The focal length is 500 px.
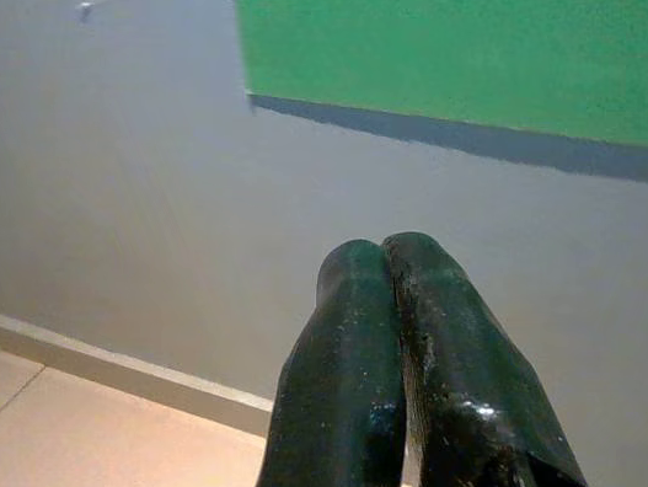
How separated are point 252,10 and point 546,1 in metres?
0.243

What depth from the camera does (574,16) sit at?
1.125 feet

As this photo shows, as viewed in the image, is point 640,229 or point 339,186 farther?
point 339,186

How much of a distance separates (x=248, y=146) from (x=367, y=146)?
0.446 feet

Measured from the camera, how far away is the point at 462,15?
370 mm

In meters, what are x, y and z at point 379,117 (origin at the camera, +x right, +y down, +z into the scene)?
(0.052, -0.116, 0.457)

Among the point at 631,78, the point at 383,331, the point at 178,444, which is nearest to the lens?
the point at 383,331

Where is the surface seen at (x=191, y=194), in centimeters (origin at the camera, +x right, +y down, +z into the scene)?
(-16.4, -6.0, 62.6)

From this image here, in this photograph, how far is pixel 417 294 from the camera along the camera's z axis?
73 mm

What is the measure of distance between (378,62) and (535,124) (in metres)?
0.143

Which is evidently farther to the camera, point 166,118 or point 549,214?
point 166,118

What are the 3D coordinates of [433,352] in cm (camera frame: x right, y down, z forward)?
(1.4, 1.4, 6.3)

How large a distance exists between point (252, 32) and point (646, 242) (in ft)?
1.333

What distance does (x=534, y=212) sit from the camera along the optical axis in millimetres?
458

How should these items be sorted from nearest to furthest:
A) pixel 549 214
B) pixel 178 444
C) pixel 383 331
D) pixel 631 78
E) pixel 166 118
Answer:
pixel 383 331, pixel 631 78, pixel 549 214, pixel 166 118, pixel 178 444

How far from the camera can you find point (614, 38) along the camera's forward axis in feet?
1.124

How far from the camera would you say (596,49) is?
35.1 centimetres

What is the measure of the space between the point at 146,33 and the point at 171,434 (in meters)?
0.680

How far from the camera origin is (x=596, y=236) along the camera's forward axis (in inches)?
17.75

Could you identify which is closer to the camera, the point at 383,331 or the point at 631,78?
the point at 383,331

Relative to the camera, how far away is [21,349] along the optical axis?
1034 millimetres

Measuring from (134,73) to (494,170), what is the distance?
1.263 ft

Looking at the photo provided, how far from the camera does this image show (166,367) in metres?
0.922
